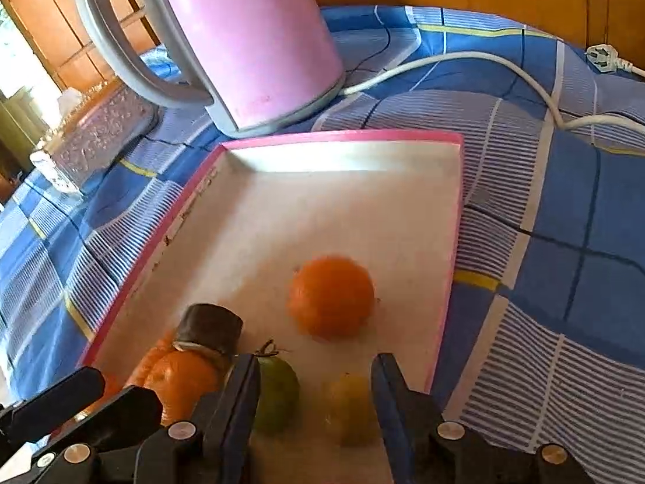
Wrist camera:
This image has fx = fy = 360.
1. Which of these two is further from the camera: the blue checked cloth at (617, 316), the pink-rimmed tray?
The pink-rimmed tray
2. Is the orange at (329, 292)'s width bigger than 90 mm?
No
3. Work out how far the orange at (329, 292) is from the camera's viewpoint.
~154 mm
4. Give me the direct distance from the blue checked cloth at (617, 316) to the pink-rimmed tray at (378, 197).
~156 mm
